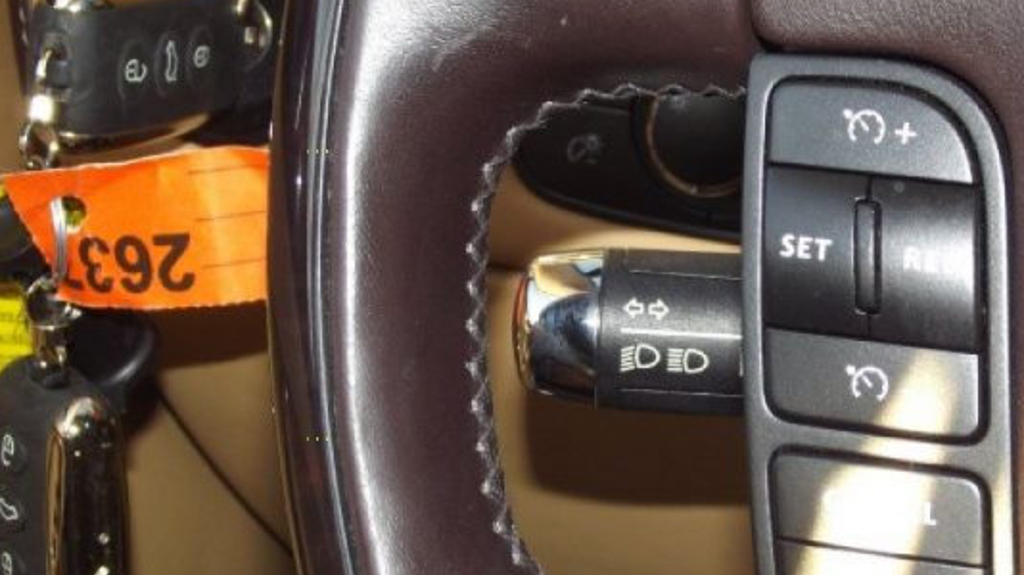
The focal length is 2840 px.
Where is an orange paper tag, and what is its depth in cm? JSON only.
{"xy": [156, 227], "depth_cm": 58.7}
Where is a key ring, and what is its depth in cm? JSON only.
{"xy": [48, 299], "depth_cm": 61.8}
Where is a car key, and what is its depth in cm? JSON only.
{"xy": [58, 474], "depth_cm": 60.5}
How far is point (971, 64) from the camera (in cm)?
50.4
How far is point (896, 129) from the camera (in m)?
0.508
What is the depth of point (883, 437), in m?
0.512
